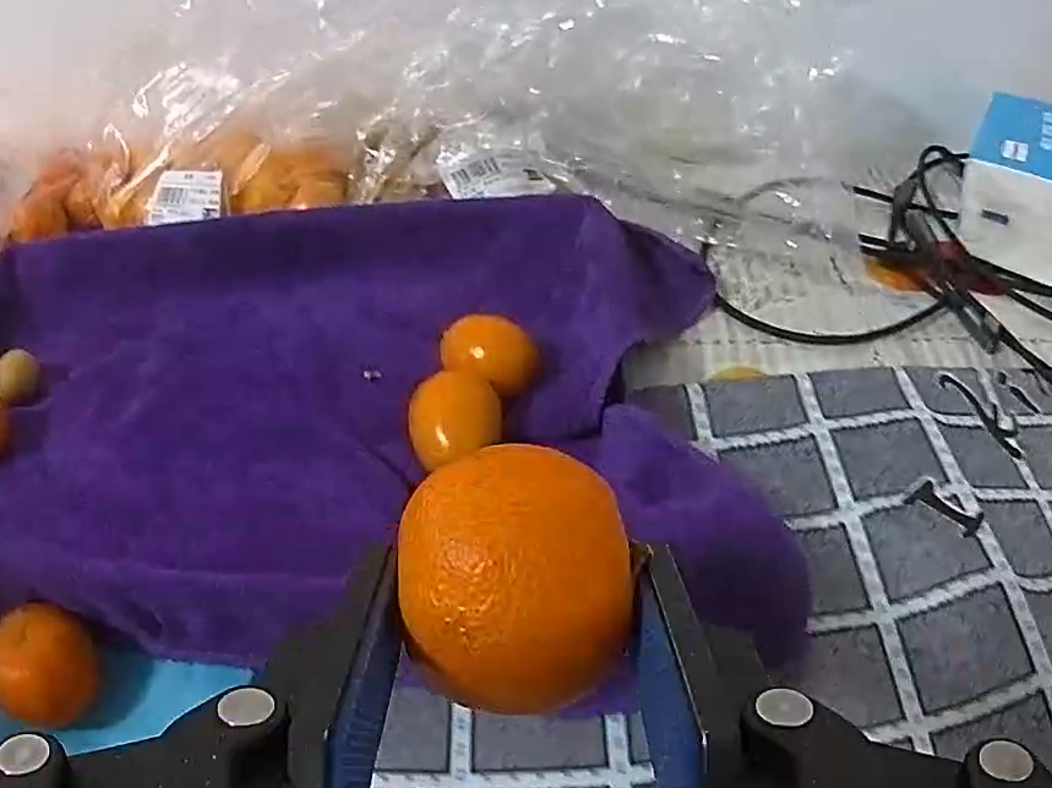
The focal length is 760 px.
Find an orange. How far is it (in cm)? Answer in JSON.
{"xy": [516, 586], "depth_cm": 10.0}
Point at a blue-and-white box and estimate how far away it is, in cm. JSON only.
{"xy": [1040, 189], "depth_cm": 30.0}
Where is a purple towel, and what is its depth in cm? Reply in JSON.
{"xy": [210, 454], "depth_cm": 27.2}
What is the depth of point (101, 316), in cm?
34.7
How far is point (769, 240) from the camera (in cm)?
35.0
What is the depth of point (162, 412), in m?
0.291
